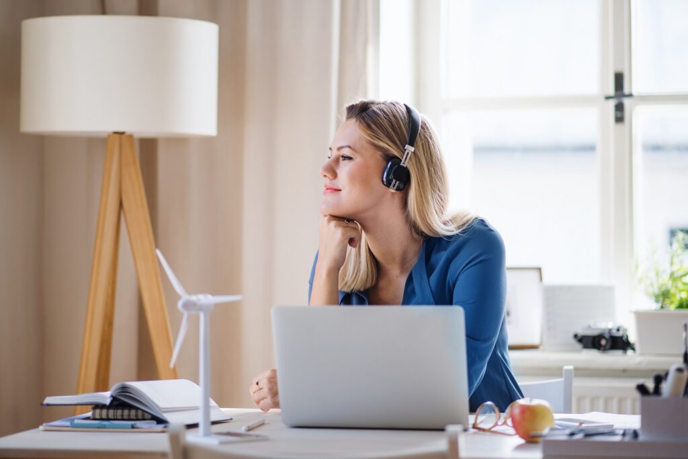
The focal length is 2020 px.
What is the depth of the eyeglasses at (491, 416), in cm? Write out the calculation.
Opposite edges: (471, 424), (512, 424)
True size ≈ 7.8 cm
Apparent size = 512 − 471 = 41 px
Distance = focal length × true size / apparent size = 2020 × 7.8 / 41 = 384.3 cm
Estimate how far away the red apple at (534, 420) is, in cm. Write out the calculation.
Opposite edges: (509, 418), (554, 418)
True size ≈ 8.2 cm
Apparent size = 554 − 509 = 45 px
Distance = focal length × true size / apparent size = 2020 × 8.2 / 45 = 368.1 cm
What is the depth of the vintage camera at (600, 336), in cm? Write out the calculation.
Opposite edges: (573, 336), (629, 338)
True size ≈ 14.0 cm
Apparent size = √((629 − 573)² + (338 − 336)²) = 56 px
Distance = focal length × true size / apparent size = 2020 × 14.0 / 56 = 505.0 cm
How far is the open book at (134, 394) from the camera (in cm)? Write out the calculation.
Opposite edges: (44, 399), (230, 418)
True size ≈ 36.0 cm
Apparent size = √((230 − 44)² + (418 − 399)²) = 187 px
Distance = focal length × true size / apparent size = 2020 × 36.0 / 187 = 388.9 cm
